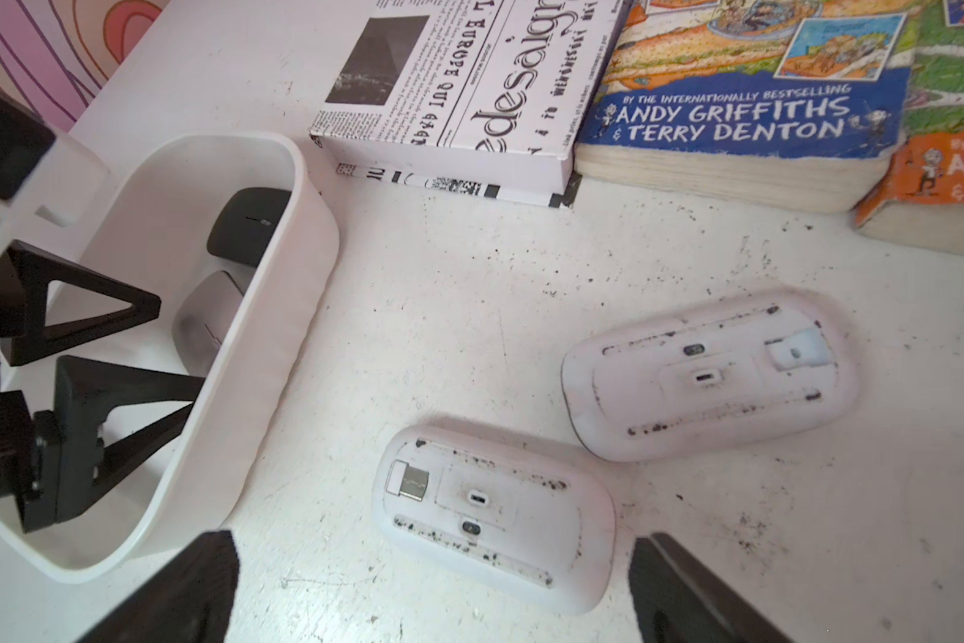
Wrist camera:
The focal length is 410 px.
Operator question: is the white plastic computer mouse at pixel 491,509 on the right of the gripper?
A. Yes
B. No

A

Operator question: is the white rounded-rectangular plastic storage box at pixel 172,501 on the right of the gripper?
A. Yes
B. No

B

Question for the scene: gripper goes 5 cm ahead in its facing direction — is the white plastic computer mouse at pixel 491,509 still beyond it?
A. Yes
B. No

A

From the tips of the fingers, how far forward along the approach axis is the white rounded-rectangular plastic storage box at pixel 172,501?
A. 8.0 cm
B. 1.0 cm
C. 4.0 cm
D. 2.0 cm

A

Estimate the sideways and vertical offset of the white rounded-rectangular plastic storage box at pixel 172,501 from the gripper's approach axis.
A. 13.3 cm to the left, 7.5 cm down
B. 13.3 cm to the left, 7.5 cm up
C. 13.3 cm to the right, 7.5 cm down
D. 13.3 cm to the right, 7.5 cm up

A

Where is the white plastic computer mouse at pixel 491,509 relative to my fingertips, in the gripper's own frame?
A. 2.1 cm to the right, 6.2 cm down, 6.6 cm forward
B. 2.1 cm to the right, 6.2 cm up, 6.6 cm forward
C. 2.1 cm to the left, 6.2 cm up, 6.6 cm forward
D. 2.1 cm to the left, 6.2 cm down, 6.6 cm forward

A

